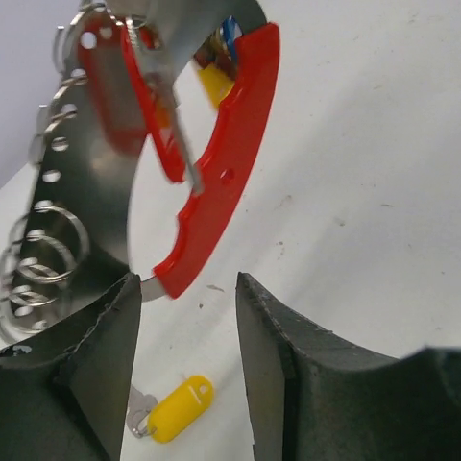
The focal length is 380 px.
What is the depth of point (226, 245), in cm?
29.4
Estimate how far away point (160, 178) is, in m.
0.39
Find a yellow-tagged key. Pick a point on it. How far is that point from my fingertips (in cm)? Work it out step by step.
Where the fingertips would meet: pixel (189, 280), depth ≈ 14.9 cm
Yellow-tagged key: pixel (190, 400), depth ≈ 22.9 cm
Forward = object depth − fingertip depth = 22.9 − 14.9 = 8.0 cm
Right of the fingertips ≈ 0.1 cm
Down from the fingertips ≈ 8.4 cm
Distance = √(forward² + right² + down²) = √(8.0² + 0.1² + 8.4²) = 11.6 cm
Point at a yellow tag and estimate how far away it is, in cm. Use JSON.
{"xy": [218, 85], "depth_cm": 13.7}
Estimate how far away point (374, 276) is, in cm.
22.2
